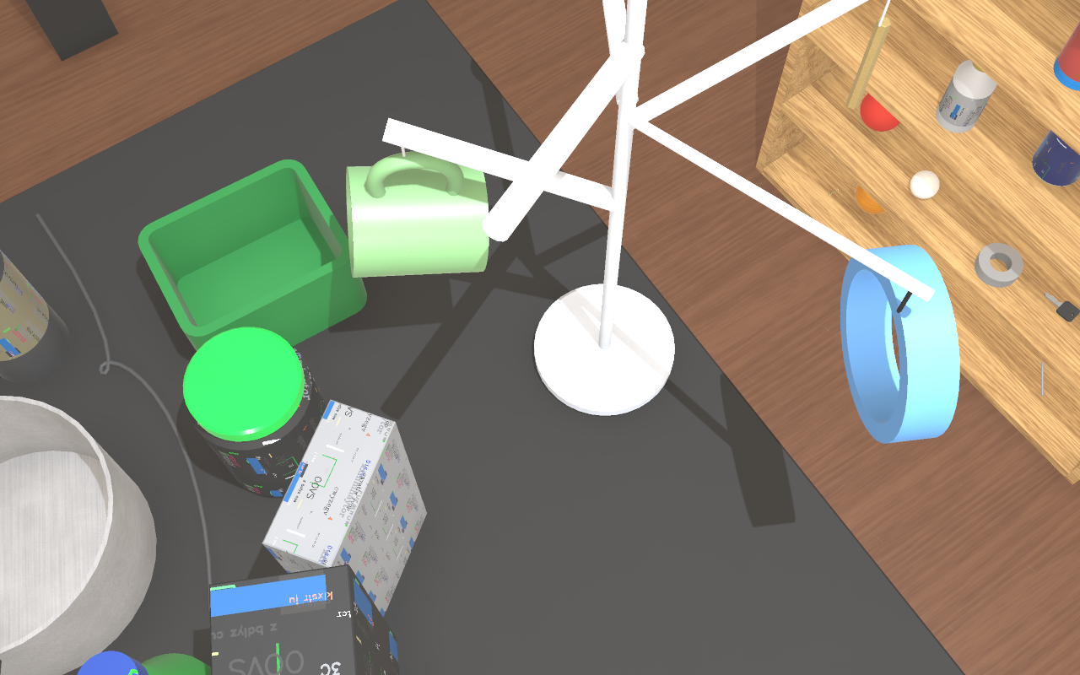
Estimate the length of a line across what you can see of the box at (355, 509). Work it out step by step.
Physical size: about 8.7 cm
Edges: (329, 566), (396, 423)
Size in pixels = sqrt((396 - 329)^2 + (566 - 423)^2) = 158 px
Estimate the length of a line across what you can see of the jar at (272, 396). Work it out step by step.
Physical size: about 7.8 cm
Edges: (210, 446), (308, 368)
Size in pixels = sqrt((308 - 210)^2 + (446 - 368)^2) = 125 px
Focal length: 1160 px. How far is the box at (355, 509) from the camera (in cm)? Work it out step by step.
Depth = focal length * physical size / size in pixels = 1160 * 8.7 / 158 = 63.9 cm
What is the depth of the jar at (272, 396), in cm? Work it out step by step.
Depth = focal length * physical size / size in pixels = 1160 * 7.8 / 125 = 72.4 cm
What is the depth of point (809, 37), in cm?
168.8
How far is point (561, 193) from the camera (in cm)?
66.2
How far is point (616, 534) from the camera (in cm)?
80.5
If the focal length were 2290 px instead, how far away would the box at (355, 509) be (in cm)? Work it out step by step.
Depth = focal length * physical size / size in pixels = 2290 * 8.7 / 158 = 126.1 cm
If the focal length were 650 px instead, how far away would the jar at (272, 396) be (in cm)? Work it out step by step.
Depth = focal length * physical size / size in pixels = 650 * 7.8 / 125 = 40.6 cm
